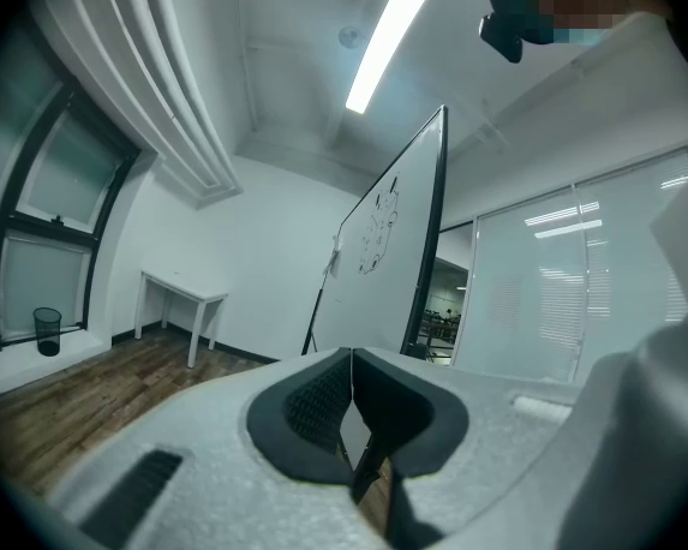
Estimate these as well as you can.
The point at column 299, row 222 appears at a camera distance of 7.5ft.
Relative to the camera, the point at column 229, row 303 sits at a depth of 6.7ft.
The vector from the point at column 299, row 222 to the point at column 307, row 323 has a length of 4.3ft.
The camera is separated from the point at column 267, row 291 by 7.1ft.
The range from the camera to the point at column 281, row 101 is 6.0ft.
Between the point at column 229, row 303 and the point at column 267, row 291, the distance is 1.6ft.
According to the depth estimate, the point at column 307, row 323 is 7.5ft from the camera.
